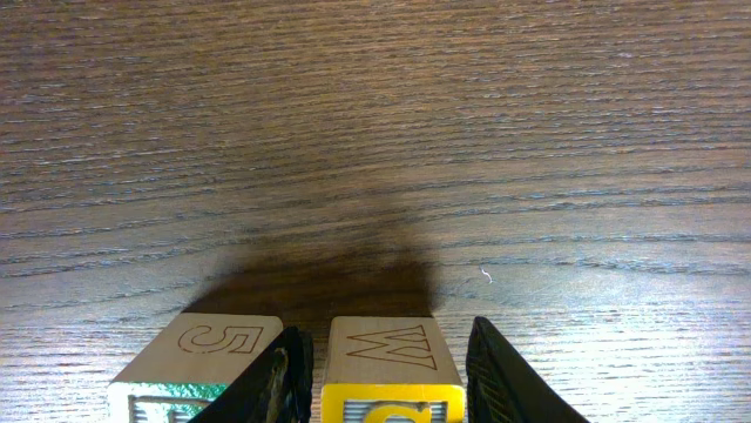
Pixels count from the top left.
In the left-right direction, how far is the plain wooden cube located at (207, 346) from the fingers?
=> left by 40 mm
